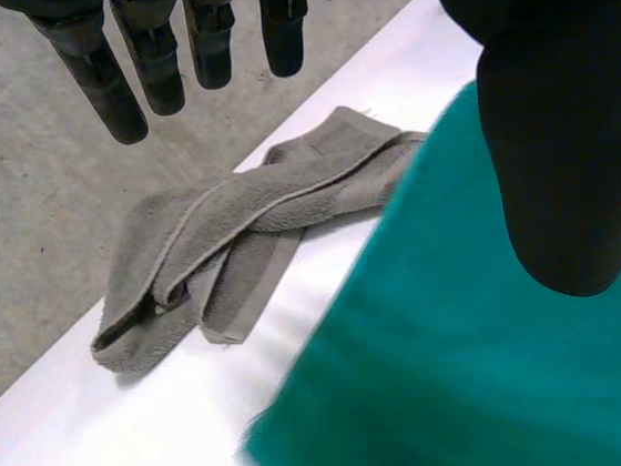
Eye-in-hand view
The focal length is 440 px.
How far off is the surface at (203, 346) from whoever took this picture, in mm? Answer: 335mm
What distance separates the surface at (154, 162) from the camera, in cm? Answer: 61.1cm
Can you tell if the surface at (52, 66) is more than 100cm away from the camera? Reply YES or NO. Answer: NO
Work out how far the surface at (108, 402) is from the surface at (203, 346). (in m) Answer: 0.104m
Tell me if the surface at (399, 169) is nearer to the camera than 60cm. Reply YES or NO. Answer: YES
